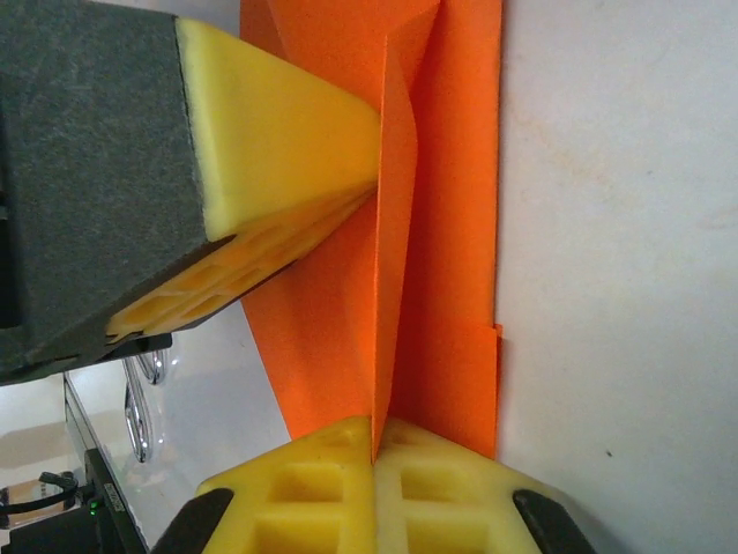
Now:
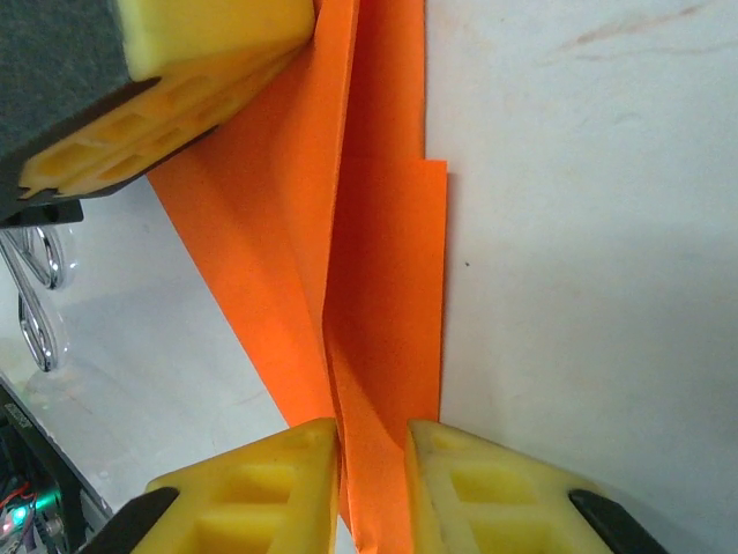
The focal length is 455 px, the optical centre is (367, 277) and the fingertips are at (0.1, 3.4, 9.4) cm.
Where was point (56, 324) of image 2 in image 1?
[154, 416]
